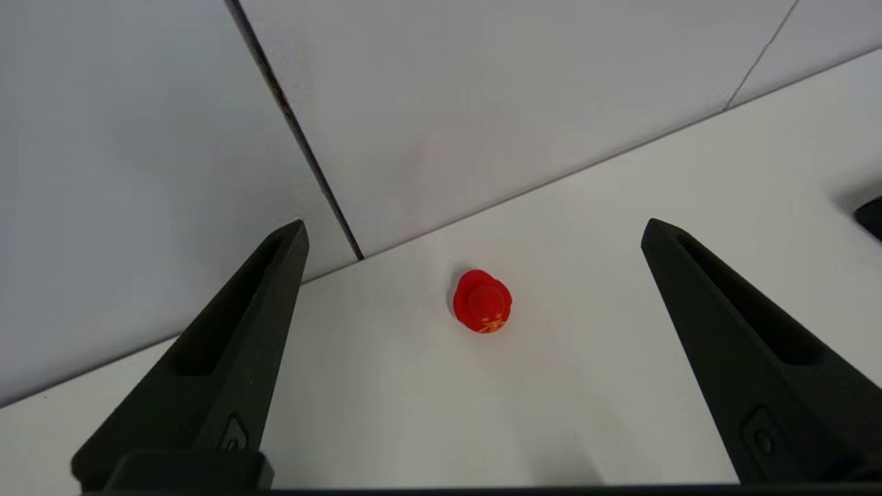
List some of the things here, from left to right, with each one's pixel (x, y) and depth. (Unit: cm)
1. small red object: [481, 302], 34.9 cm
2. black object: [784, 407], 7.1 cm

